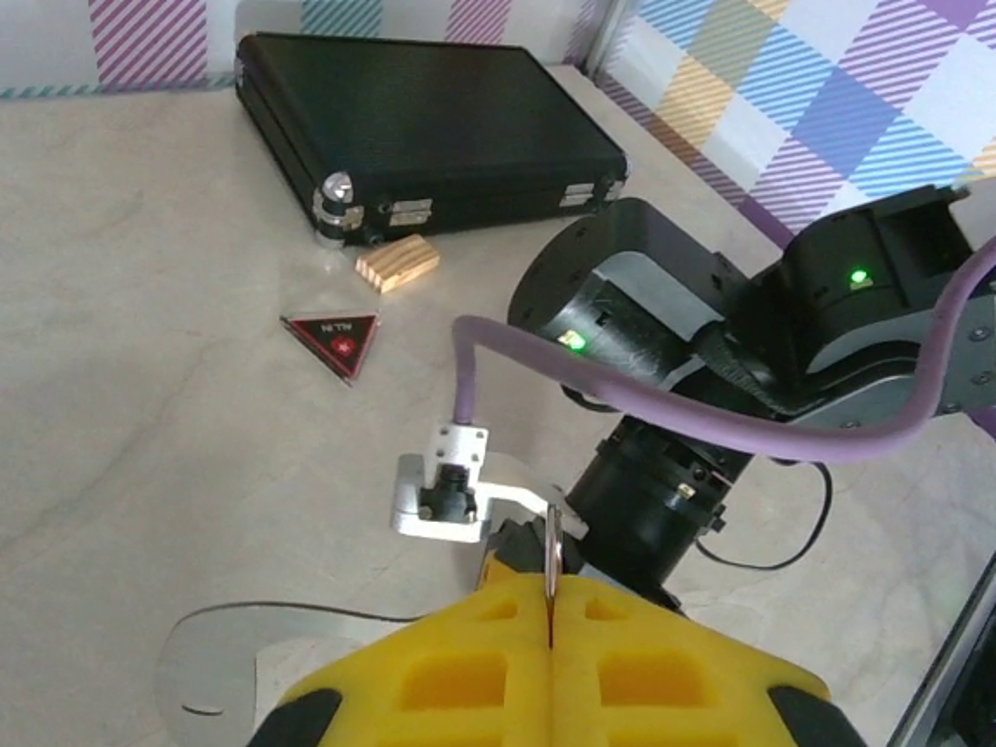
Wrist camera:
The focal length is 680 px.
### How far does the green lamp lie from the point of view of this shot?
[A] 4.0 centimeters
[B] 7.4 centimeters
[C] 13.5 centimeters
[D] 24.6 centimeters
[D] 24.6 centimeters

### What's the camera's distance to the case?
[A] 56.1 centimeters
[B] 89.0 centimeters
[A] 56.1 centimeters

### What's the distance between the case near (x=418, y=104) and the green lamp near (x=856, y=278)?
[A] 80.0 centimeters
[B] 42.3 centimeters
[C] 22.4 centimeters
[B] 42.3 centimeters

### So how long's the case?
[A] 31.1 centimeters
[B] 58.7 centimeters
[A] 31.1 centimeters

